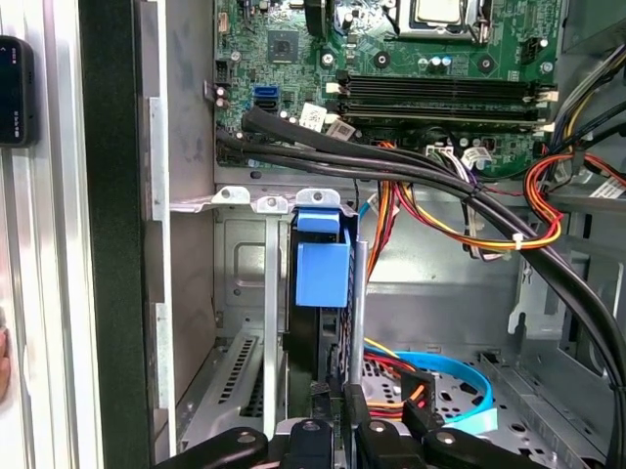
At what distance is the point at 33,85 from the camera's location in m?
0.29

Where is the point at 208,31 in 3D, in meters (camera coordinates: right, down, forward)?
(-0.073, -0.145, 0.268)

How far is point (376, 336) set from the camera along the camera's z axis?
325 millimetres

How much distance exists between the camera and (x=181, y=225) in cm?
23.7

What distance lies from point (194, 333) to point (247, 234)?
0.304ft

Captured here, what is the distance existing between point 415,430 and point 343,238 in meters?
0.08

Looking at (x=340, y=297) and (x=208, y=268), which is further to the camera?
(x=208, y=268)

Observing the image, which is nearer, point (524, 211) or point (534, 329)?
point (534, 329)

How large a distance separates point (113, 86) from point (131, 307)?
0.258 feet

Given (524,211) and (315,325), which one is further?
(524,211)

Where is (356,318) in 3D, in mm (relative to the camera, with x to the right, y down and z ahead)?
(19, 35, 171)

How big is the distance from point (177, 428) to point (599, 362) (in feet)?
0.95

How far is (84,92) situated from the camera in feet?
0.43

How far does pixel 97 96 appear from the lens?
13.2cm

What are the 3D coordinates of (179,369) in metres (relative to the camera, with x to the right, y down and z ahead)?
(-0.076, 0.074, 0.219)

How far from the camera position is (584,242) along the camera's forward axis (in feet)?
0.79

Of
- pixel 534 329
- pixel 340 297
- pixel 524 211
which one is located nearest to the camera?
pixel 340 297

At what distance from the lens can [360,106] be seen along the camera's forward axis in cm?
27.5

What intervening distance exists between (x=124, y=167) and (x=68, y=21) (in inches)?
9.53

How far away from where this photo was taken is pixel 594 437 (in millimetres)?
224

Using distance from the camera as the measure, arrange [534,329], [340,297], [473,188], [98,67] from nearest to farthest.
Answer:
[98,67]
[340,297]
[473,188]
[534,329]

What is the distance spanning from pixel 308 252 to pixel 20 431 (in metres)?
0.36

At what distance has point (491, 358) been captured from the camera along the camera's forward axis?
32.1 cm
